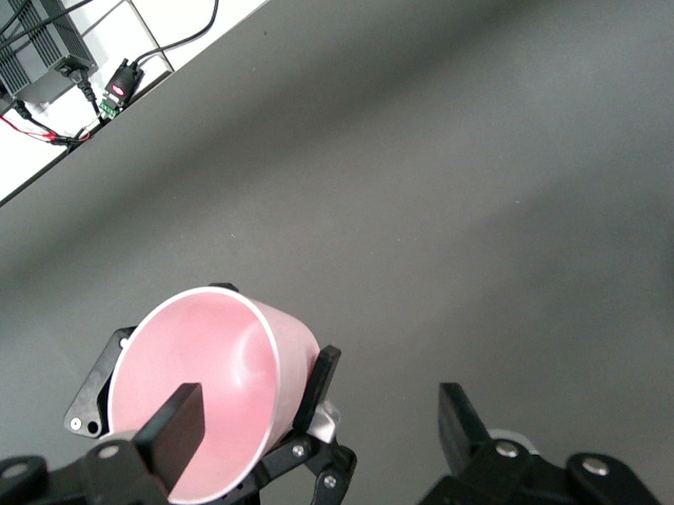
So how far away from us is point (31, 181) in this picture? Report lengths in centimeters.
approximately 66.4 centimeters
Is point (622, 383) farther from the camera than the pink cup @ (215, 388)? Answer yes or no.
yes
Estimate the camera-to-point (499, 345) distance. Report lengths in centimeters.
approximately 57.6 centimeters
